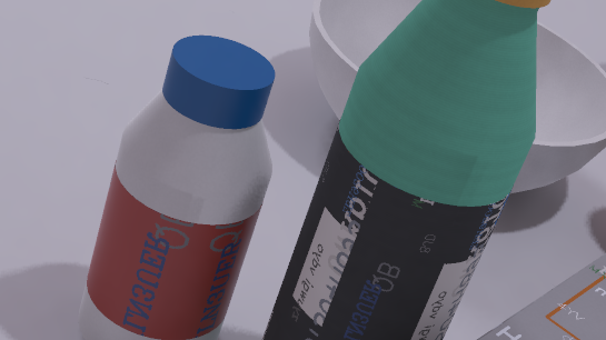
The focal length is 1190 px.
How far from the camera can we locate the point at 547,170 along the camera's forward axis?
485mm

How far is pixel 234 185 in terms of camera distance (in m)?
0.341

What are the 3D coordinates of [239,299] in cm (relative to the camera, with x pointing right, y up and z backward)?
(-2.2, -4.5, -41.8)

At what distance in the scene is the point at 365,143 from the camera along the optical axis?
316 millimetres

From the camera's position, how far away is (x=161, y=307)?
359 millimetres

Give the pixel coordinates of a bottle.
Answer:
(409, 189)

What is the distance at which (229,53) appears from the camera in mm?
346

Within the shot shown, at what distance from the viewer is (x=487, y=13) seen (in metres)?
0.299

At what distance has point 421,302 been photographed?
333 millimetres

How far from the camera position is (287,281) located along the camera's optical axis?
356mm
